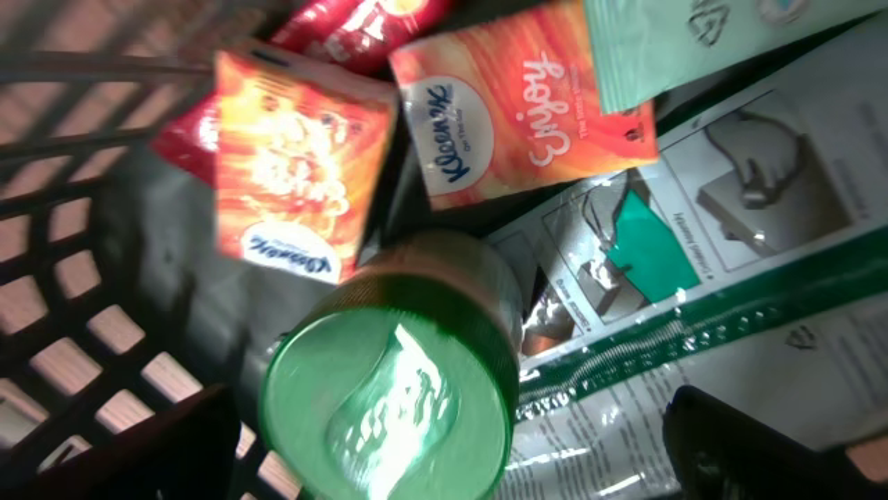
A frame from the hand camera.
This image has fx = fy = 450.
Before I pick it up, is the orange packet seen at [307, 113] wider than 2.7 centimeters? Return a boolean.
True
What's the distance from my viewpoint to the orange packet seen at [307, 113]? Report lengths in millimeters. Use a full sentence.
From the lens, the orange packet seen at [307, 113] is about 130 millimeters away.
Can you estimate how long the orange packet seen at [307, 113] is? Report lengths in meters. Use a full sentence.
From one end to the other, the orange packet seen at [307, 113] is roughly 0.072 meters.
